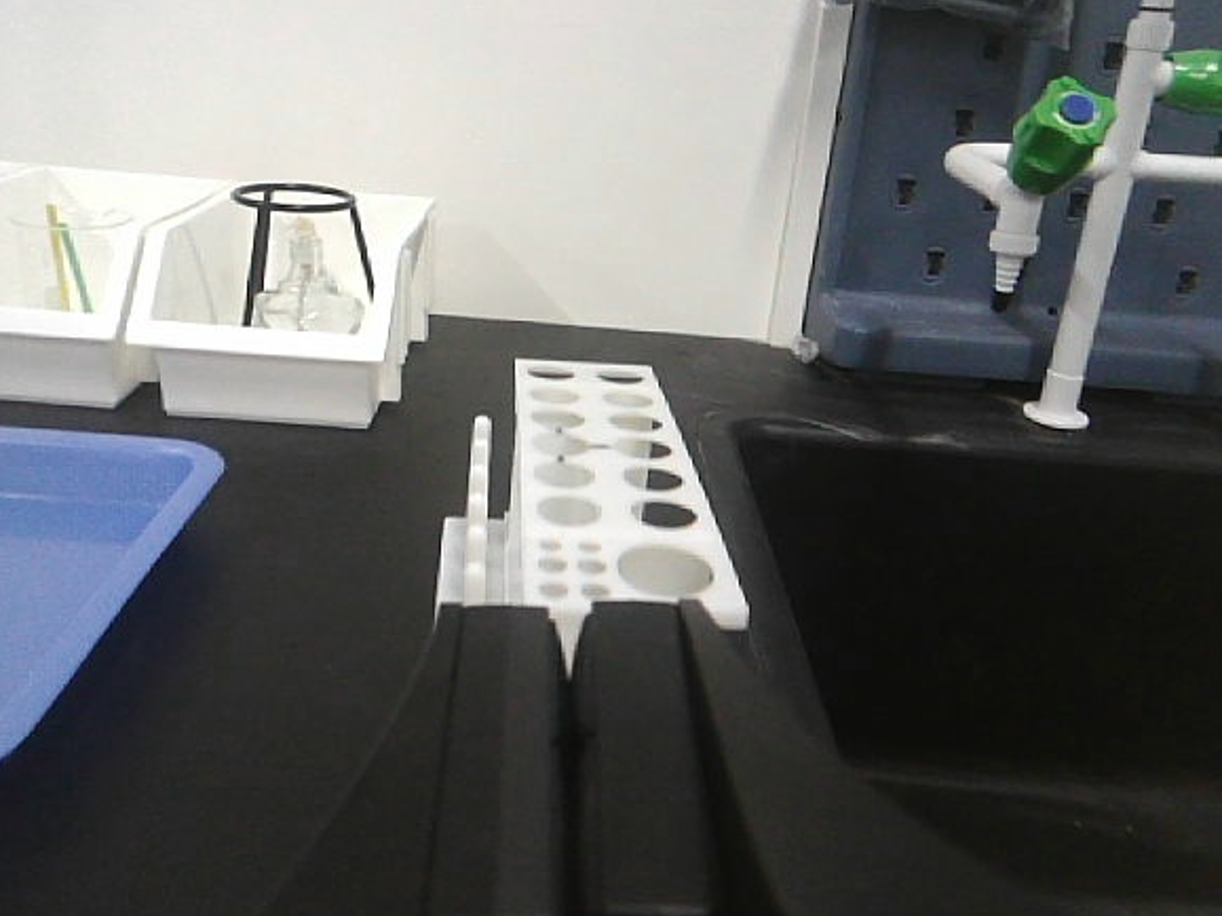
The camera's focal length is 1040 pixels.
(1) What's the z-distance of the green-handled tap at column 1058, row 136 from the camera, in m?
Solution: Estimated at 0.513 m.
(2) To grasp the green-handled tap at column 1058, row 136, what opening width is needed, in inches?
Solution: Looks like 1.5 in.
